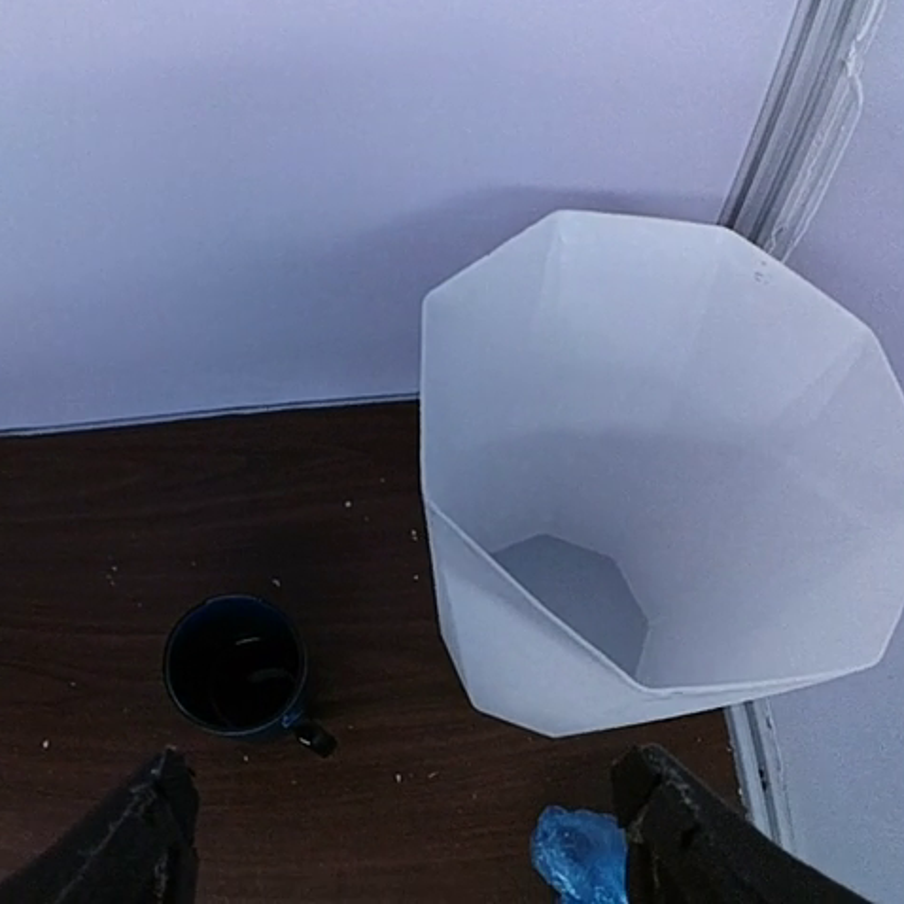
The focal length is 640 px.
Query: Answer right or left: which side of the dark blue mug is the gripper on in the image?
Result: right
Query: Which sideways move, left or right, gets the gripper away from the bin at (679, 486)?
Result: left
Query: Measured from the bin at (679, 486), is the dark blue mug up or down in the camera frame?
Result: down
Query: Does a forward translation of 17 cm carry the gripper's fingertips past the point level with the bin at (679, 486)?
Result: no
